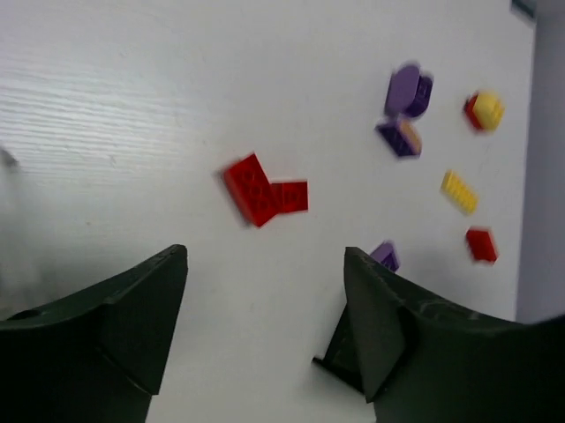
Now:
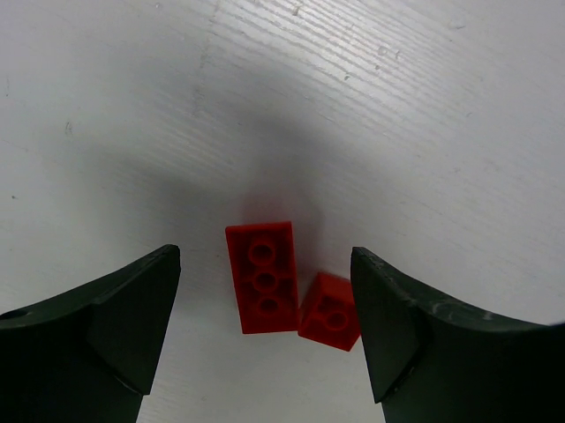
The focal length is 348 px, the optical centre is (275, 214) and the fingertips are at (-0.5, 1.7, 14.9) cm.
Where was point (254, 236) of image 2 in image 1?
[241, 165]
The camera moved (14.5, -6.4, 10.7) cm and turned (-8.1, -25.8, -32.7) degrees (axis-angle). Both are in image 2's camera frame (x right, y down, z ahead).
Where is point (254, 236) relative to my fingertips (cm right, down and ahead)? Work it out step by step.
In image 1: (241, 165)
Lens distortion: small
Corrected for the turn = (241, 165) rotated by (8.1, 25.8, 32.7) degrees = (448, 145)
Shift in x = 448 − 254 = 194 px
Pixels from centre = 448 − 275 = 173 px
Depth = (focal length × move right − pixels from centre × move ahead) / shift = (348 × 14.5 − 173 × 10.7) / 194 = (5046 − 1851.1) / 194 = 3194.9 / 194 = 16.5 cm
Right of the camera = (x − centre x) × depth / focal length = (254 − 275) × 16.5 / 348 = -1.0 cm
Down from the camera = (y − centre y) × depth / focal length = (236 − 214) × 16.5 / 348 = 1.0 cm
From the fingertips = (right, down, depth) − fingertips = (-1.0, 1.0, 16.5) − (-0.5, 1.7, 14.9) = (-0.5, -0.7, 1.6) cm
Is that point where the fingertips would close? maybe
